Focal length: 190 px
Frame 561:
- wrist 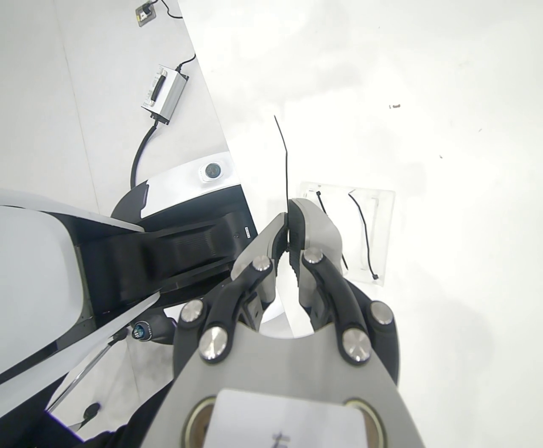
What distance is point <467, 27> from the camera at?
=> Approx. 21 cm.
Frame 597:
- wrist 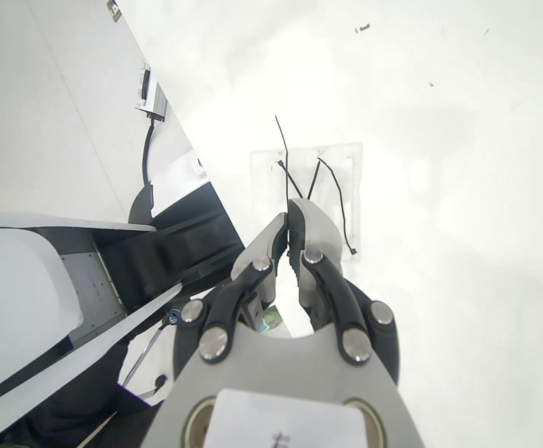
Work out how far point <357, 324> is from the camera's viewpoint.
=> Approx. 6 cm.
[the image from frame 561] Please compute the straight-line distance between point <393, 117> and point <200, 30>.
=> Approx. 30 cm.
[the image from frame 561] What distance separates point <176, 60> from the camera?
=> Approx. 106 cm.
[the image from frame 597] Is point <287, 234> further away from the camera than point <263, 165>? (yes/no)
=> No.
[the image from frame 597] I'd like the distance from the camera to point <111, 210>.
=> Approx. 124 cm.
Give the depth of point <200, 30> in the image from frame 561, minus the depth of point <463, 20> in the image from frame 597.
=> 13 cm.
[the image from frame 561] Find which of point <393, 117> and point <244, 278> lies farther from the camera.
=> Point <393, 117>.
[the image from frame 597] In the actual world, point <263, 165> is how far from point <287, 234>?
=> Approx. 11 cm.
